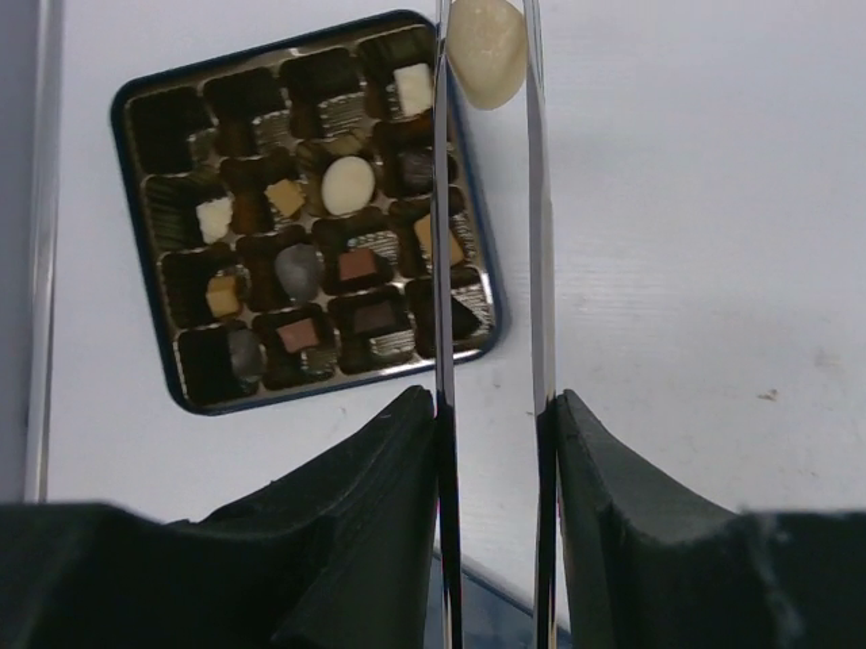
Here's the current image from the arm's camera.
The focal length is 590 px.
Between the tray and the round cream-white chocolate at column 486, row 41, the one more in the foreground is the round cream-white chocolate.
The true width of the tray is 15.4 cm.
